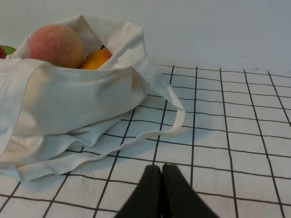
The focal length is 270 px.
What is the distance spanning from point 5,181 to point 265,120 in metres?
0.37

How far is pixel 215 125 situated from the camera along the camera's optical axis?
417 mm

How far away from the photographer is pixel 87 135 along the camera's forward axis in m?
0.36

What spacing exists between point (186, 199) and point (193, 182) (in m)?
0.25

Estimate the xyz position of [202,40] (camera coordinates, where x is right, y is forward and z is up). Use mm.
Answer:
(115, 555, 138)

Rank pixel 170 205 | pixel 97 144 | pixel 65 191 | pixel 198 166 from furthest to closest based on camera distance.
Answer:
pixel 97 144
pixel 198 166
pixel 65 191
pixel 170 205

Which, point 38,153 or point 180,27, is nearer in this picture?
point 38,153

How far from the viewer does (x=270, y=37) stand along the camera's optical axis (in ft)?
1.75

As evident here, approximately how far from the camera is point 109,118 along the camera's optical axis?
1.217 ft

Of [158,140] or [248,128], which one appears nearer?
[158,140]

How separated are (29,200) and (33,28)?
40.7cm

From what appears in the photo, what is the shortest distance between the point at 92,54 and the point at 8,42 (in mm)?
289

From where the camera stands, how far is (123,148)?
1.203 ft

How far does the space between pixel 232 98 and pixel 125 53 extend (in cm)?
22.0

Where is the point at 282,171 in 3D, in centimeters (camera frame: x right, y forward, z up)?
(17.0, 33.9, -7.8)

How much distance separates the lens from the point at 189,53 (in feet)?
1.88

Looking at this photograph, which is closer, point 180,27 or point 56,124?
point 56,124

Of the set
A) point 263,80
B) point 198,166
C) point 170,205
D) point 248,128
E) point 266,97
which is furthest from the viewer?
point 263,80

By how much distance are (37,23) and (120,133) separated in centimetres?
33.8

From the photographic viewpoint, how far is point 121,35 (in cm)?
44.0

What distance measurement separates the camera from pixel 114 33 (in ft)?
1.45

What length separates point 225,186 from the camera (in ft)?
1.04

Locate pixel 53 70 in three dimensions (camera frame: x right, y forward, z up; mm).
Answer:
(-104, 313, 43)
